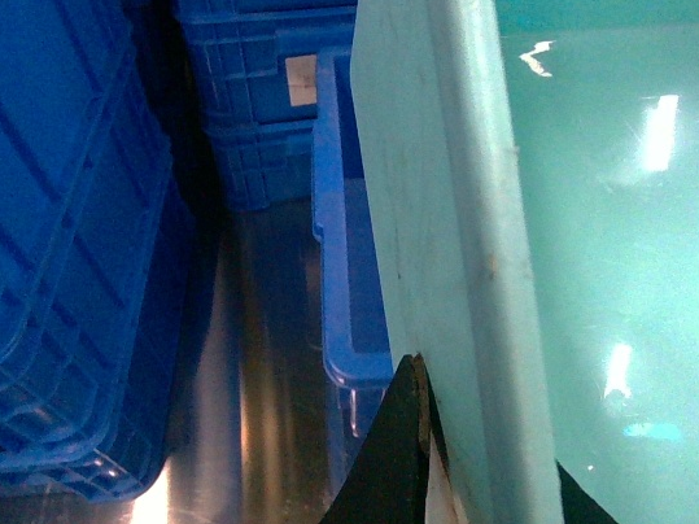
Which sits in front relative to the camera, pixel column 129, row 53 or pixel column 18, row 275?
Pixel column 18, row 275.
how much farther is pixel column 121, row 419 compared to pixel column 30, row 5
4.2 inches.
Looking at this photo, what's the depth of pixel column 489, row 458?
2.4 inches.
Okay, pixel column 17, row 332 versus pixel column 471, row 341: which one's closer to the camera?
Pixel column 471, row 341.
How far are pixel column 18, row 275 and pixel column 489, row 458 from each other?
16.1 inches.
